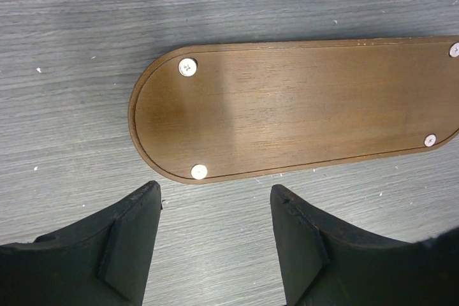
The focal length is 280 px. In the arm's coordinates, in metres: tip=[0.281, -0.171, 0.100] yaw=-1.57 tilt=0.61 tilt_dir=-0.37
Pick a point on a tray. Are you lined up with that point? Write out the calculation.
Tray: at (305, 108)
Spot straight below the gripper: (195, 155)
Error right in the picture ≈ 0.086 m
Error up in the picture ≈ 0.032 m
Picture right, in the arm's axes = (cos(yaw), sin(yaw)) = (cos(-1.57), sin(-1.57)) = (0.001, -1.000)
Picture up, in the arm's axes = (-sin(yaw), cos(yaw)) = (1.000, 0.001)
Move = error right · picture right + error up · picture up = 0.086 · (0.001, -1.000) + 0.032 · (1.000, 0.001) = (0.032, -0.086) m
Target = tip + move = (0.281, -0.171) + (0.032, -0.086) = (0.313, -0.257) m
Distance to move = √(0.032² + (-0.086)²) = 0.092 m
Lined up (within 0.02 m)? 0.092 ≥ 0.02, so no
